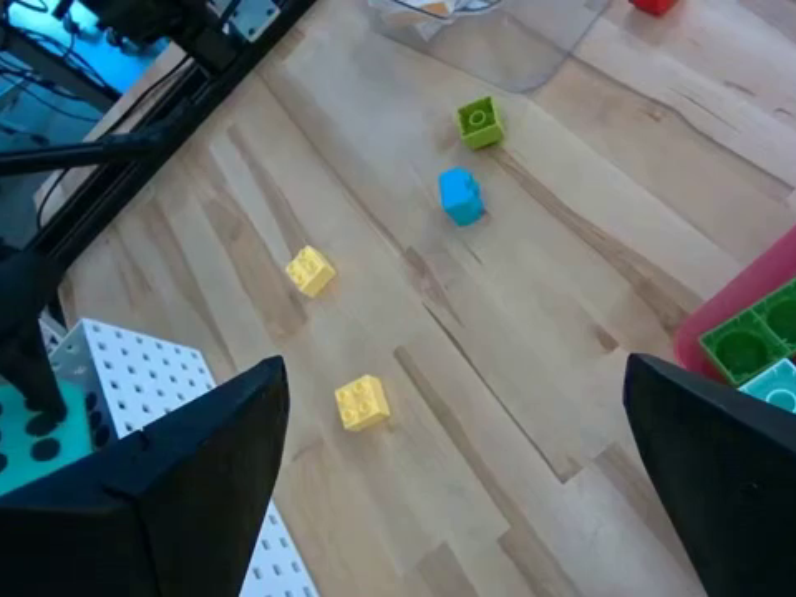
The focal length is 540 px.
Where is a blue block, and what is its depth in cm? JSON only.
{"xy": [460, 189], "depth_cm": 40.9}
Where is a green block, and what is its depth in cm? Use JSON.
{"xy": [478, 116], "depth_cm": 43.8}
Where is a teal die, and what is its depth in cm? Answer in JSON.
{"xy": [7, 446], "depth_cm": 33.9}
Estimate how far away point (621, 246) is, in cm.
37.3
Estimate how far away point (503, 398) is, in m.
0.38
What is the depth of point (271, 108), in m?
0.59
